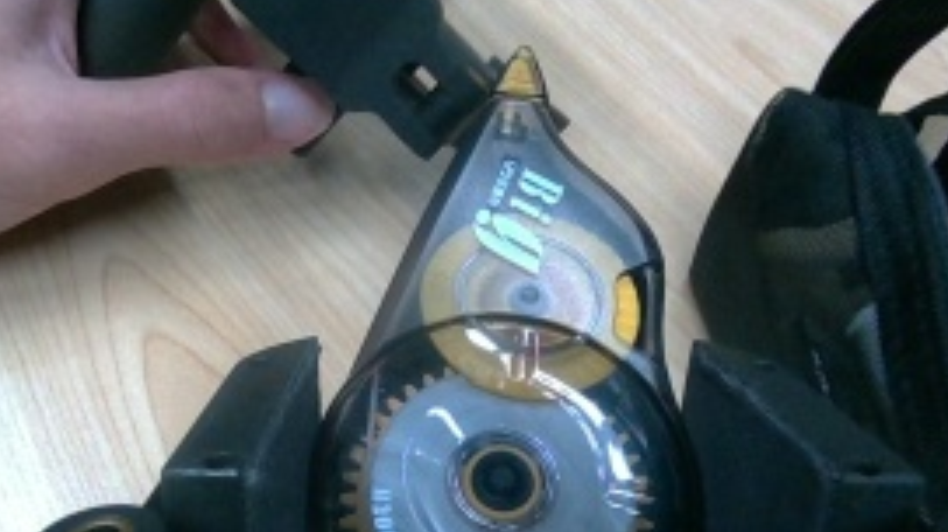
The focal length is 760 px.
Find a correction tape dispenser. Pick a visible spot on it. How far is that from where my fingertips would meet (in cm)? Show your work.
Where the fingertips would meet: pixel (485, 411), depth ≈ 11.2 cm
Correction tape dispenser: pixel (508, 456), depth ≈ 8.9 cm
Forward = object depth − fingertip depth = 8.9 − 11.2 = -2.3 cm
Right of the fingertips ≈ 0.1 cm
Down from the fingertips ≈ 0.4 cm
Straight-line distance = √(forward² + right² + down²) = √((-2.3)² + 0.1² + 0.4²) = 2.3 cm
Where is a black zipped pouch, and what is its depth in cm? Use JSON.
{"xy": [890, 299], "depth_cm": 12.4}
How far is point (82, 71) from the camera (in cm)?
18.5
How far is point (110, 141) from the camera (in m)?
0.168
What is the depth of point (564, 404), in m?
0.090
